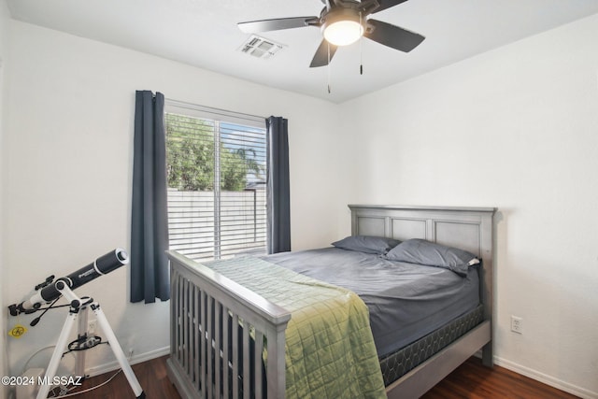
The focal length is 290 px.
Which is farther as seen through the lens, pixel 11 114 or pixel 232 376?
pixel 11 114

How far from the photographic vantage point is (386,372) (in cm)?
155

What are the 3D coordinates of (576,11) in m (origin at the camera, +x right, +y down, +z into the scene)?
(1.87, -1.27, 1.98)

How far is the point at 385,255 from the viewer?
111 inches

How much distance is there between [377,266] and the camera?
2.46 meters

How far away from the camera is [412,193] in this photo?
3.08 meters

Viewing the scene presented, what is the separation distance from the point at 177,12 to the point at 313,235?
262cm

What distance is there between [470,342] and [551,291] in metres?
0.72

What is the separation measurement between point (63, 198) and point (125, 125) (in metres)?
0.73

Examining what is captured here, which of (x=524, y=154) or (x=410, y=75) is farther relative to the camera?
(x=410, y=75)

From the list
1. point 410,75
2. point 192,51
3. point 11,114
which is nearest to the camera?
point 11,114

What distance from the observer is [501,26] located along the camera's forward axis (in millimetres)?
2141

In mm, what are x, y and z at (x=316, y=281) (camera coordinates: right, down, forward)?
(111, 529, 1882)

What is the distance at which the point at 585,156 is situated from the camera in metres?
2.04

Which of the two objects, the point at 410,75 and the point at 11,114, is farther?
the point at 410,75

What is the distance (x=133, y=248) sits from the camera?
7.91 feet

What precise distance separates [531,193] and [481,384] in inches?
58.3

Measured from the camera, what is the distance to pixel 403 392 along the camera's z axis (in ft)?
5.27

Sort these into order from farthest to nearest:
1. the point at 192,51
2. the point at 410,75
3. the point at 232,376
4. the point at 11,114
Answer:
the point at 410,75, the point at 192,51, the point at 11,114, the point at 232,376

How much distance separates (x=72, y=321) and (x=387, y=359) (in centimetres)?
181

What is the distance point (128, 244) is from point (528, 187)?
3.25 m

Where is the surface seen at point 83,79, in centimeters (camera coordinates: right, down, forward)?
(-167, -93, 228)

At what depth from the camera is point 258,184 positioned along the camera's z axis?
3273mm
